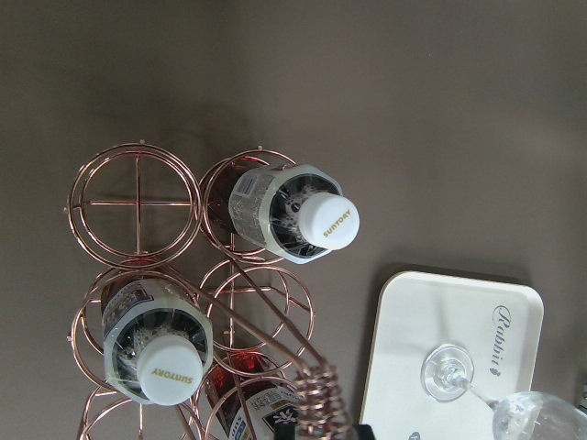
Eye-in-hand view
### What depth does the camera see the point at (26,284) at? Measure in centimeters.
38.9 cm

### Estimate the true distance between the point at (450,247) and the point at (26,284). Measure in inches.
17.5 in

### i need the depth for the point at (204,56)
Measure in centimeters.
41.7 cm

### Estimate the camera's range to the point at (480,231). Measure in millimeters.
509 mm

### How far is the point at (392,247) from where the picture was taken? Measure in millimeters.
481 mm

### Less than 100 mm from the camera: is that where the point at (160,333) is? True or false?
False

